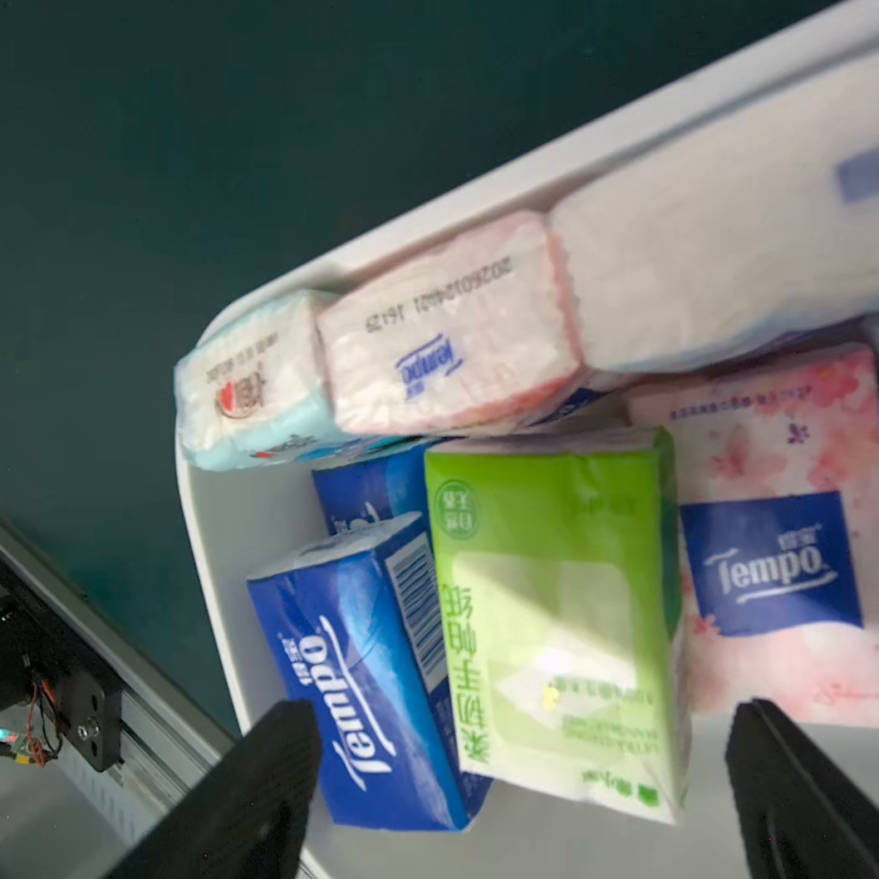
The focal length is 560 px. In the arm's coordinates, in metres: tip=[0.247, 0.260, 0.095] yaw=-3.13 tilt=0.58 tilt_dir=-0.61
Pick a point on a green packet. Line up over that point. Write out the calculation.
Green packet: pixel (550, 617)
Going straight down, the gripper lands at: (580, 675)
Gap right in the image ≈ -0.007 m
Gap up in the image ≈ 0.010 m
Image right, in the arm's axes = (cos(yaw), sin(yaw)) = (cos(-3.13), sin(-3.13)) = (-1.000, -0.012)
Image up, in the arm's axes = (-sin(yaw), cos(yaw)) = (0.012, -1.000)
Move = gap right × image right + gap up × image up = -0.007 × (-1.000, -0.012) + 0.010 × (0.012, -1.000) = (0.007, -0.010) m
Target = tip + move = (0.247, 0.260) + (0.007, -0.010) = (0.254, 0.250) m
Distance to move = √(0.007² + (-0.010)²) = 0.012 m
Lined up before the move (within 0.02 m)? 0.012 < 0.02, so yes
